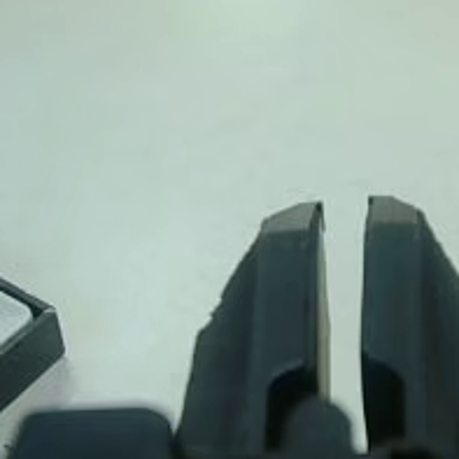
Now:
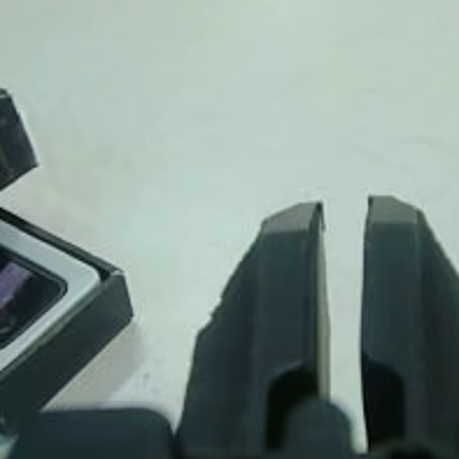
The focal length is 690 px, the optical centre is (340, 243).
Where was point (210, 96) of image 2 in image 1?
[154, 134]
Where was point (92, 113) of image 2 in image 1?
[35, 147]
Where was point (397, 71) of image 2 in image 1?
[336, 114]
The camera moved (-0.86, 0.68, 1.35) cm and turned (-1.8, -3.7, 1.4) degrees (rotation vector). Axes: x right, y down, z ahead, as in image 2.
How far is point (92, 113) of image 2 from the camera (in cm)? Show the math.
Same point in image 1: (35, 147)
Lens distortion: small
Corrected for the turn = (35, 147) rotated by (1.8, 3.7, -1.4) degrees = (83, 134)
Disparity in y = 134 − 113 = 21 px
Pixels from centre = 134 − 243 = -109 px
Depth = (focal length × move down − pixels from centre × move ahead) / disparity = (690 × 0.68 − (-109) × 1.35) / 21 = (469.2 − (-147.15)) / 21 = 616.35 / 21 = 29.4 cm
